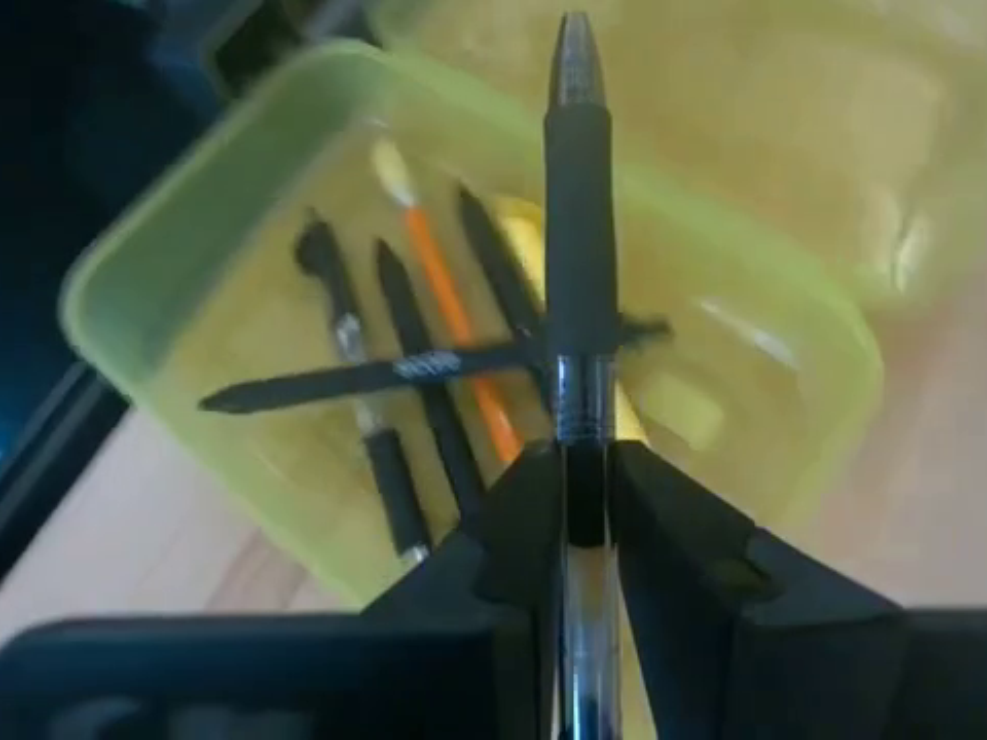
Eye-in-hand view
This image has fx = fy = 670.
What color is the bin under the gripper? Translucent yellow-green
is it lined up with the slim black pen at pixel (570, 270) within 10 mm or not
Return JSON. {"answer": false}
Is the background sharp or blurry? Somewhat blurry
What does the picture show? A black gripper holds a pen with a clear barrel and dark grip above a translucent yellow-green bin containing several pens and other slim items.
